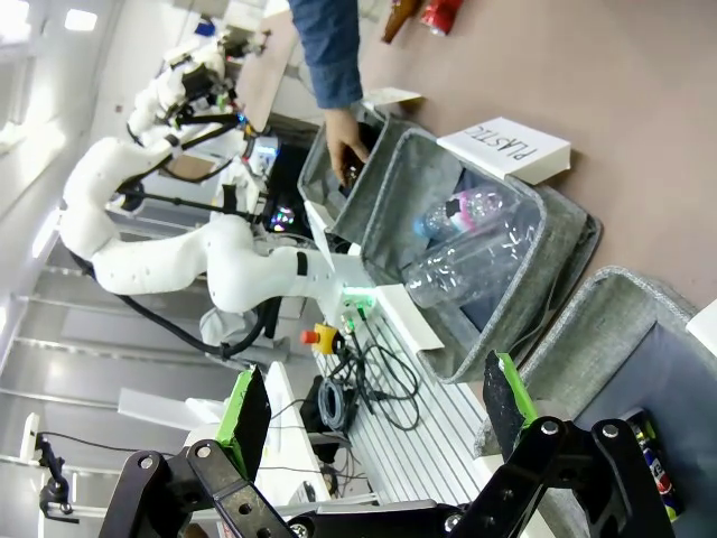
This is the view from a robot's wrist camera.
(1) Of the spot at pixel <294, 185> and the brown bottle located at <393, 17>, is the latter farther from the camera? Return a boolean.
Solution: False
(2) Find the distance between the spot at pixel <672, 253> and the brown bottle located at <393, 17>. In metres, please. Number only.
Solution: 0.709
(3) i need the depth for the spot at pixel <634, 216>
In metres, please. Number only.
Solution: 0.339
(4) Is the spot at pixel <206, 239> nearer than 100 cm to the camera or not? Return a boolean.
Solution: True
